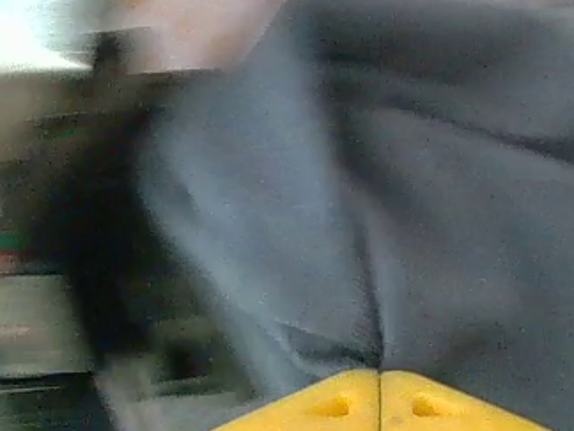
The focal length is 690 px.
The actual distance between the spot at (222, 220) and the spot at (126, 307) is close to 3.6cm.
Weighing the spot at (254, 160) against the spot at (172, 16) for camera distance, the nearer is the spot at (254, 160).
In the comparison between the spot at (314, 405) and the spot at (302, 282), the closer to the camera is the spot at (314, 405).
In camera coordinates, the spot at (13, 368) has a depth of 15.5cm.
Seen from the camera, the spot at (126, 307) lies at a depth of 15.7cm.
In this image, the depth of the spot at (222, 220) is roughly 13.5cm.
Between the spot at (302, 282) and the spot at (172, 16), the distance is 61.1cm.
